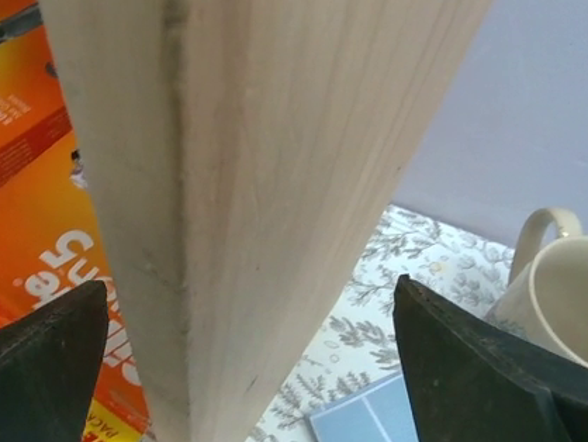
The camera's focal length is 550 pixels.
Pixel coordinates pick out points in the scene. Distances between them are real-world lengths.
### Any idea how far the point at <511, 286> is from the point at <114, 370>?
About 11.0 in

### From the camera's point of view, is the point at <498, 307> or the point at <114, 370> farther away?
The point at <498, 307>

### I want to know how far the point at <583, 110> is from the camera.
About 15.7 in

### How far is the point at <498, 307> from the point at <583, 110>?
About 6.0 in

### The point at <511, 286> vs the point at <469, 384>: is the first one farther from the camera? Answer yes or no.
Yes

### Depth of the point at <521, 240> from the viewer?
About 16.4 in

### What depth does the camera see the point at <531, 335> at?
About 13.2 in

